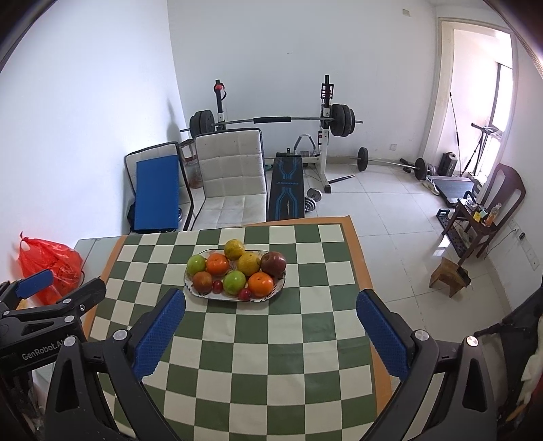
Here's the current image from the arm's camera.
### What's the distance to the spot at column 383, row 393 from the camera position? Tell me briefly.
Its depth is about 0.31 m.

### What's the front-to-back distance from the spot at column 103, row 293 to the spot at column 153, row 214, relative to the camera? Tell me briefly.
Around 0.97 m deeper.

### From this vantage point, how far off is the spot at column 350, row 83? Tell me briefly.
The camera is 1.70 m from the spot at column 350, row 83.

